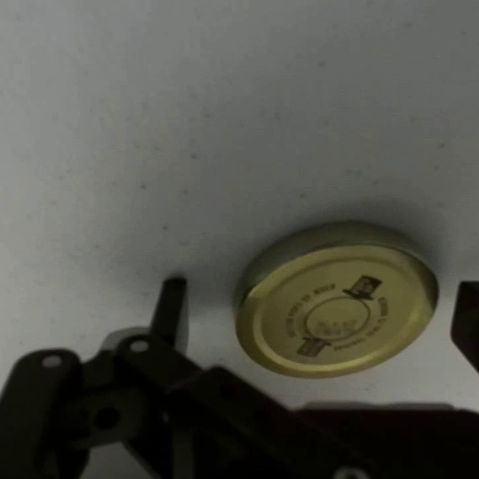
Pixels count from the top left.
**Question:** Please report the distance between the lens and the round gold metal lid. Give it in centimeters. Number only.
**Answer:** 14.9

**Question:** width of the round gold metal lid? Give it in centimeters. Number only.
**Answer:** 6.2

